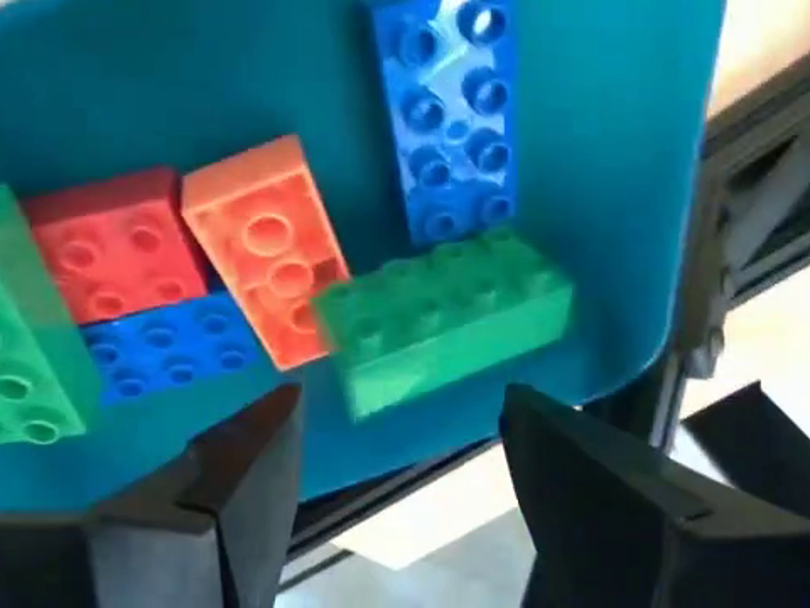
Pushing the orange block at (x=252, y=211) in a straight line until it touches the blue block at (x=444, y=41): which way does the orange block at (x=252, y=211) travel in the camera's view, left or right? Format: JSON
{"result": "right"}
Sweeping a sheet leftward across the whole view, which ends up covered first: the blue block at (x=444, y=41) or the orange block at (x=252, y=211)? Format: JSON
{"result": "the blue block"}
In top-left-origin pixel coordinates, would checking whether the y of the orange block at (x=252, y=211) exceeds the y of the blue block at (x=444, y=41) return true? Format: JSON
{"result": "yes"}
